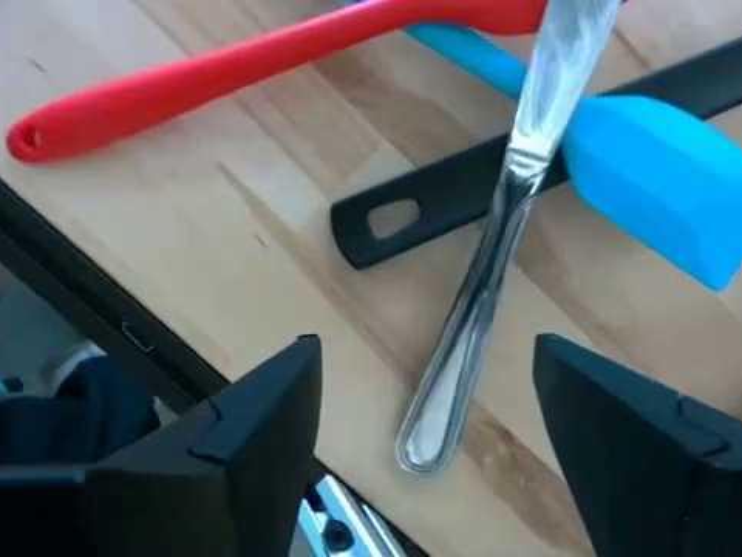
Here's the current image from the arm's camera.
Can you confirm the utensil near (551, 107) lies to the right of the end effector? True or false? true
How far above or below the gripper's pointing line does the utensil near (551, 107) sit in the in-hand camera? Reply in plain English. Relative to where the jaws point in the wrist view, the utensil near (551, 107) is 5.0 cm up.
